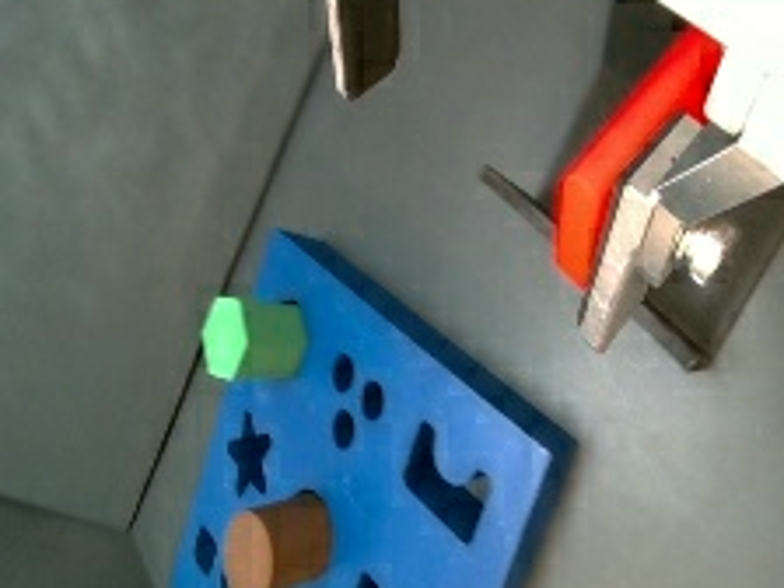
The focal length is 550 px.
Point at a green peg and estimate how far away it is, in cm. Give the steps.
Position in the image: (239, 337)
Opposite edges: (204, 339), (306, 339)
Size in the image = 306 - 204 = 102 px
Physical size ≈ 6.2 cm
Depth = focal length · physical size / size in the image = 550 · 6.2 / 102 = 33.4 cm
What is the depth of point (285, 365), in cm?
35.4
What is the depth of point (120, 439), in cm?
50.0
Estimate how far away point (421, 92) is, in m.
0.391
